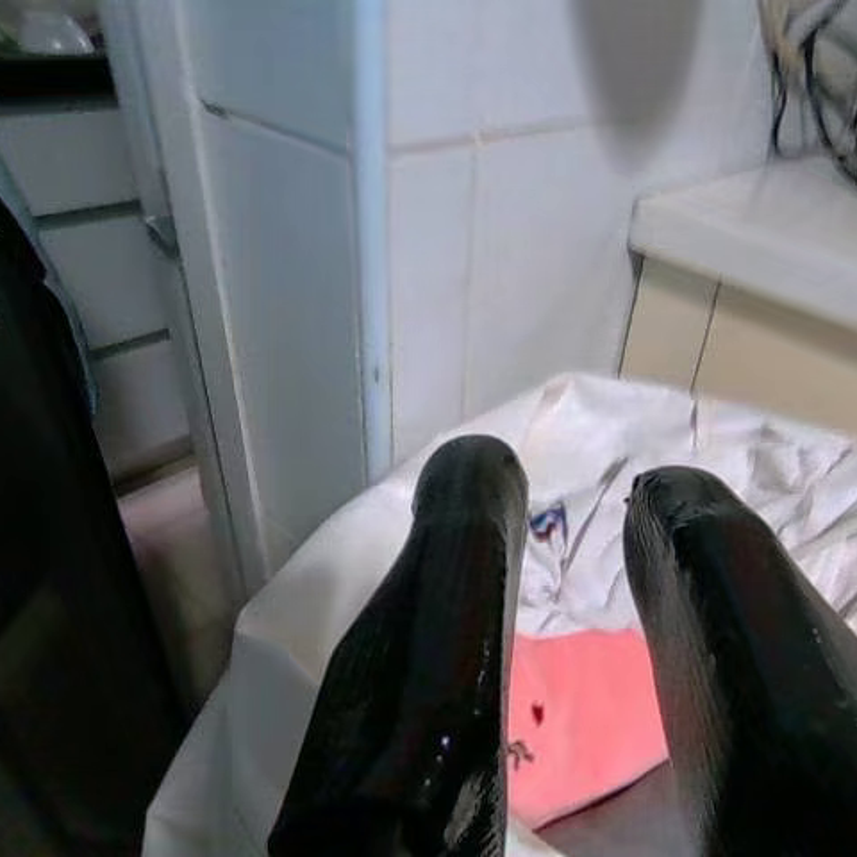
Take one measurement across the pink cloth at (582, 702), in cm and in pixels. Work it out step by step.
Actual span: about 8.0 cm
Opposite edges: (576, 633), (591, 803)
Span in the image = sqrt((591 - 576)^2 + (803 - 633)^2) = 171 px
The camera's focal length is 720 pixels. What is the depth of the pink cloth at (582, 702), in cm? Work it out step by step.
Depth = focal length * actual span / span in the image = 720 * 8.0 / 171 = 33.7 cm
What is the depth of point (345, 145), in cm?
30.8
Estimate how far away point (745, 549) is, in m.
0.074
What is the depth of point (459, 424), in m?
0.424
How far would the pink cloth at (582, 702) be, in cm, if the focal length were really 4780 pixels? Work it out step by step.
Depth = focal length * actual span / span in the image = 4780 * 8.0 / 171 = 223.6 cm
